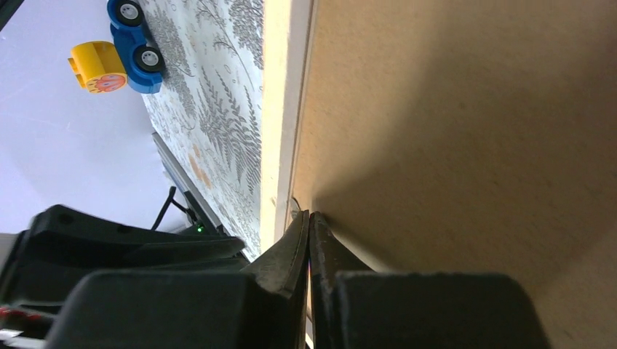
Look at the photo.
the board near 451,109–the rail near 280,109 distance:
3 inches
the board near 451,109 depth estimate:
3 inches
the rail near 280,109 camera distance:
5 inches
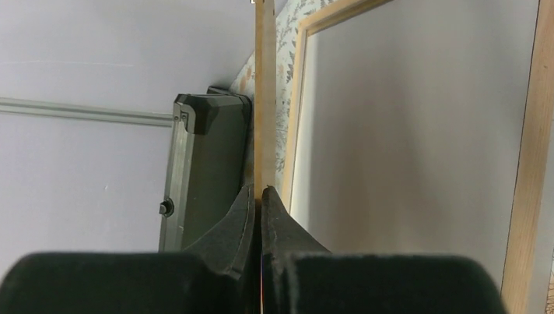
point 222,20–point 457,26 distance:
17 inches
point 92,45 depth estimate:
25 inches
point 457,26 camera distance:
11 inches
